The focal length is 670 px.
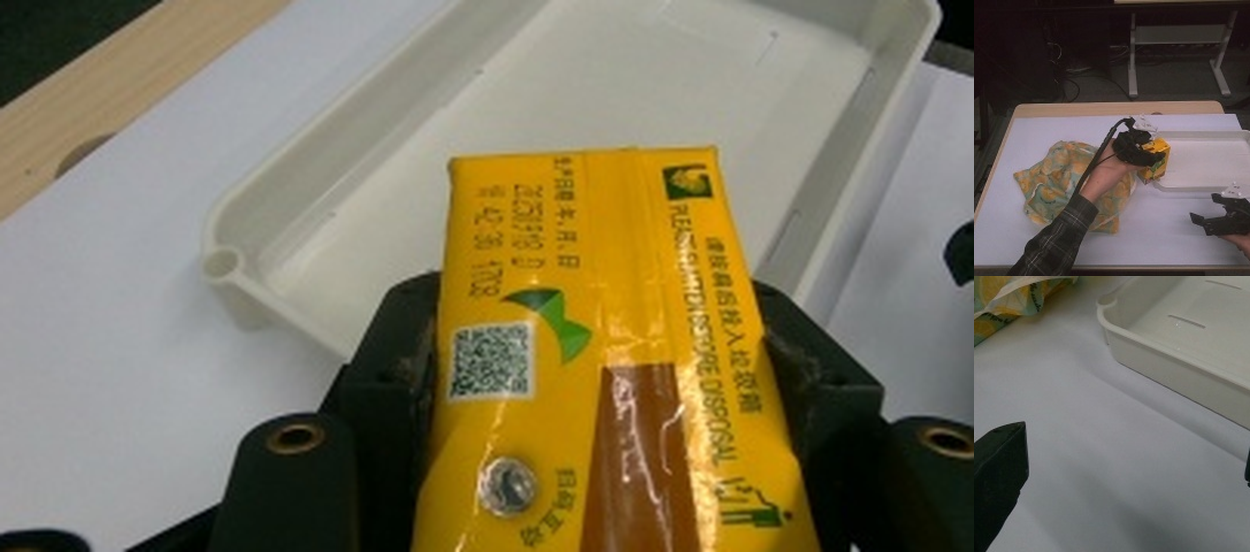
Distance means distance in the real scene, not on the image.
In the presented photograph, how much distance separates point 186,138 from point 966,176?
1.236 feet

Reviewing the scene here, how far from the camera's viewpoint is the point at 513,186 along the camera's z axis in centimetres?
9.7

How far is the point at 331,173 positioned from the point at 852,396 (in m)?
0.27

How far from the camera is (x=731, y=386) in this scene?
0.08 meters

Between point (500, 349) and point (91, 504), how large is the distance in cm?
22.0

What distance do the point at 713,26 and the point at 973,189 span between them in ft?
0.52

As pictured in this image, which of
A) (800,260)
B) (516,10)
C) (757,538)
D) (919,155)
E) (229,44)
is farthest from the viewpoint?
(229,44)

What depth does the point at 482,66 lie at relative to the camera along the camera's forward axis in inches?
14.06

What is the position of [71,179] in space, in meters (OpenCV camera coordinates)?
(-0.194, -0.045, 0.321)

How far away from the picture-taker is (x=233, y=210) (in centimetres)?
26.3

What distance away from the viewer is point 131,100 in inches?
14.92

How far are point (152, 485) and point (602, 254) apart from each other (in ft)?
0.70

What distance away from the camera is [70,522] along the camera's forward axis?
233mm

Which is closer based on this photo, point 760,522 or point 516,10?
point 760,522

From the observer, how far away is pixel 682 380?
0.256 feet

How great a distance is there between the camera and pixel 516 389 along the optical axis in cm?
7.7

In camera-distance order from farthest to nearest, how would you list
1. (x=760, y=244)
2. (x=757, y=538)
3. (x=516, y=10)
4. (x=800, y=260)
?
(x=516, y=10), (x=760, y=244), (x=800, y=260), (x=757, y=538)

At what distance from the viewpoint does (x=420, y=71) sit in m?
0.33

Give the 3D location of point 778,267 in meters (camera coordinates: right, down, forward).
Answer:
(0.120, -0.004, 0.269)

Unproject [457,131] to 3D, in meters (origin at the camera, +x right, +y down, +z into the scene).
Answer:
(-0.014, -0.072, 0.333)

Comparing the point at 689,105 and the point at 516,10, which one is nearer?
the point at 689,105

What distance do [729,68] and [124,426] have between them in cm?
32.6

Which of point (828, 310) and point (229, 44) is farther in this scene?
point (229, 44)
